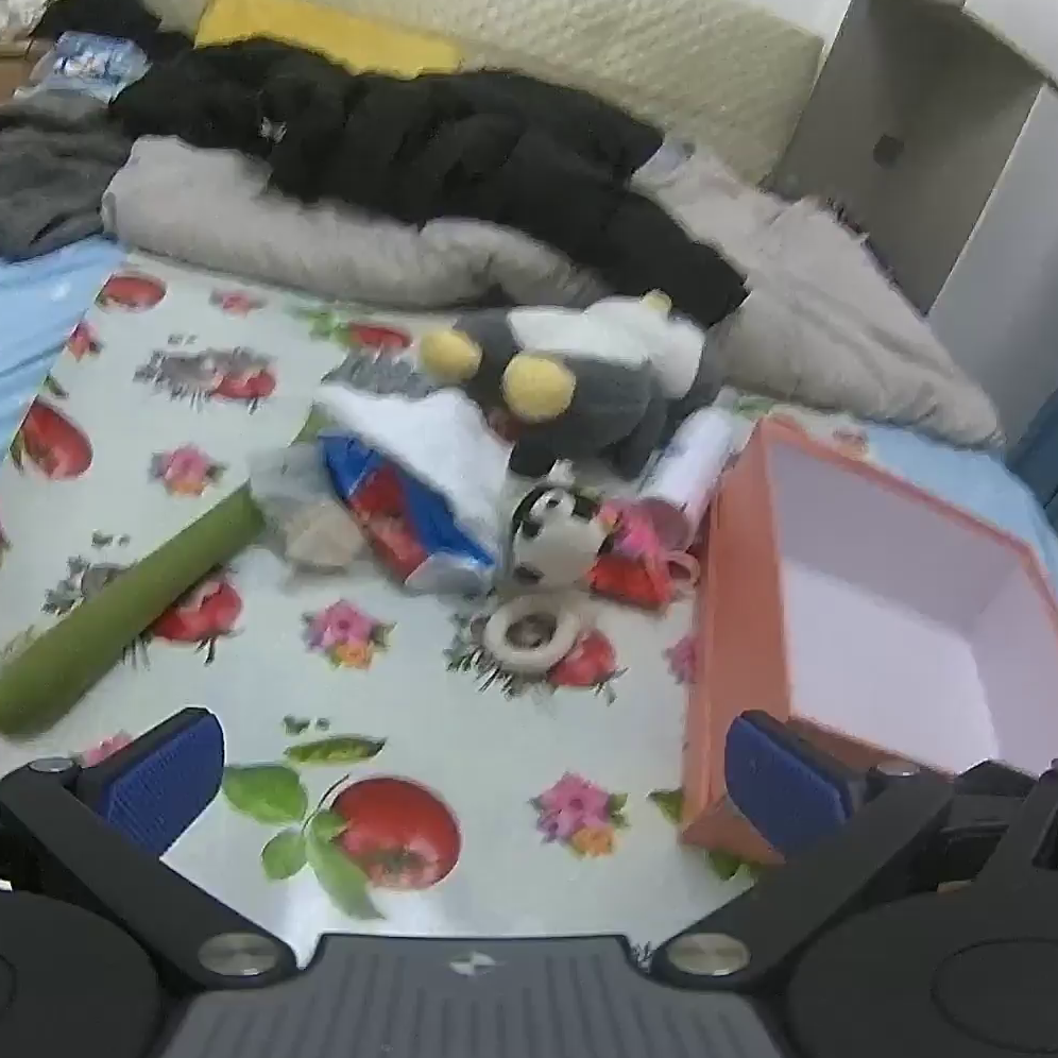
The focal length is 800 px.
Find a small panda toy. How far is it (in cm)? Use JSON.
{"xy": [558, 530], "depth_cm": 50.2}
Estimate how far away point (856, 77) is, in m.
1.86
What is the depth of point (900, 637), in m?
0.65
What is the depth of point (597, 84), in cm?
185.9
